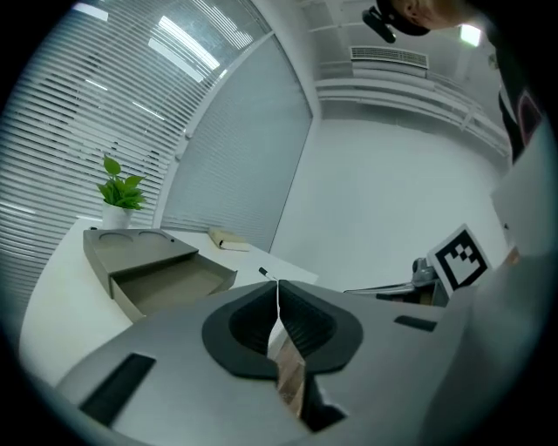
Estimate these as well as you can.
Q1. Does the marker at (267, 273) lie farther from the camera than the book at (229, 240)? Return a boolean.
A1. False

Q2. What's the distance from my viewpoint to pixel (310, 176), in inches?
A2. 57.4

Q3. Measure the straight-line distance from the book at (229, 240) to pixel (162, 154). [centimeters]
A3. 48.4

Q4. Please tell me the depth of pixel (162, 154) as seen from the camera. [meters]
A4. 0.404

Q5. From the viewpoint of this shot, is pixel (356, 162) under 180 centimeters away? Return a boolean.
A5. True

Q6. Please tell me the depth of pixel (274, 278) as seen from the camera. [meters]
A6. 0.426

